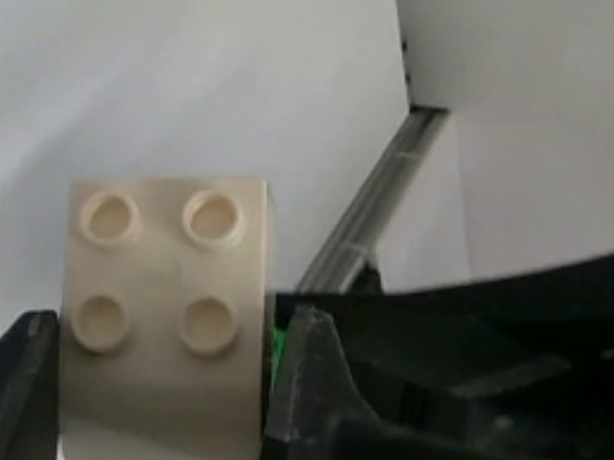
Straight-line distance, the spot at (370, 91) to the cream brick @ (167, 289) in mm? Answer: approx. 556 millimetres
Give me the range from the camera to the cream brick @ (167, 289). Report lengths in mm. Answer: approx. 137 millimetres
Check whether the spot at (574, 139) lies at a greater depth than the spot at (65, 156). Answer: yes
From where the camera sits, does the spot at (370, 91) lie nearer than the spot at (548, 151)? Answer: yes
